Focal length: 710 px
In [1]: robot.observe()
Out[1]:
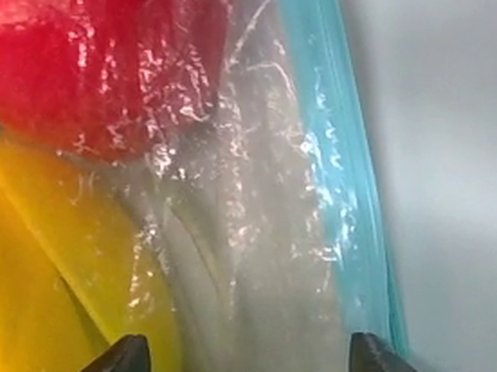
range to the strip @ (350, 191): 6.1 inches
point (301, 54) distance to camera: 6.4 inches
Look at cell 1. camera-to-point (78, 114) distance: 6.4 inches
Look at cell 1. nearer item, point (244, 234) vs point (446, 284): point (446, 284)
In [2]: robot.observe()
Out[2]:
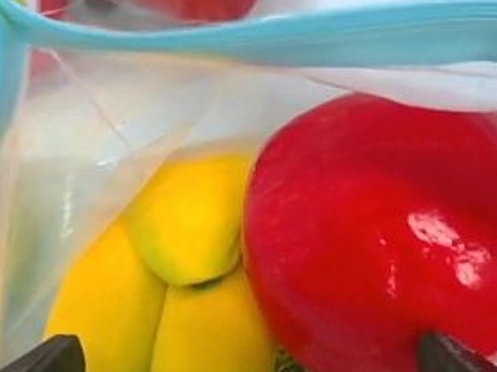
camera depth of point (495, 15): 3.4 inches
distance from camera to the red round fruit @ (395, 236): 5.2 inches
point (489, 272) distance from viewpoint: 5.3 inches
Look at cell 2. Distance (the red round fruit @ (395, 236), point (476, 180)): 0.9 inches
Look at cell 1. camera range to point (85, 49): 6.2 inches
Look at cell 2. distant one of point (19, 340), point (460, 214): point (19, 340)
